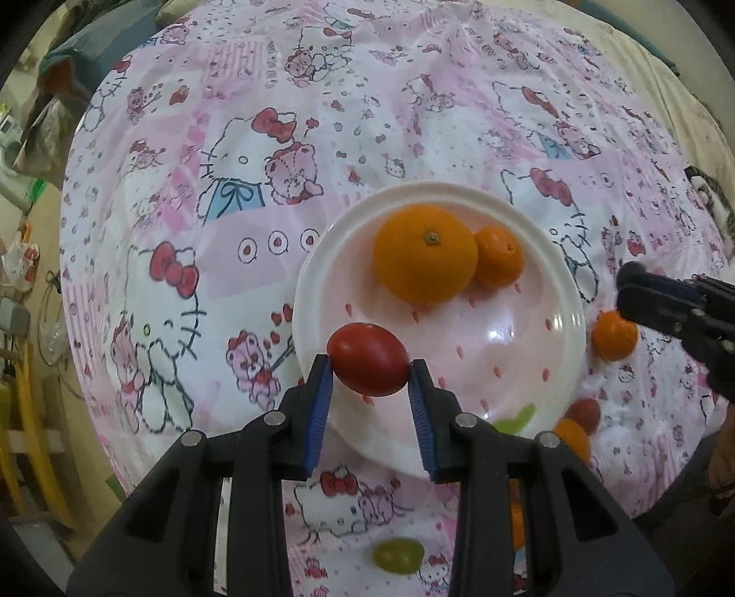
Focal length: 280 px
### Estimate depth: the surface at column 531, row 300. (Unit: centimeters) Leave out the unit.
19.0

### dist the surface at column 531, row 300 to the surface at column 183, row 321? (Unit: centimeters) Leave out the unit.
24.8

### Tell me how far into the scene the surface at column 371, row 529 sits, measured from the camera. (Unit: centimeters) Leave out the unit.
13.7

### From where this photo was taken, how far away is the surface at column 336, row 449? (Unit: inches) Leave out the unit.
6.1

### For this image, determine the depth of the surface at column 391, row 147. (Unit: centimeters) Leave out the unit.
21.0

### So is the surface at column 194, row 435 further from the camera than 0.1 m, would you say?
no

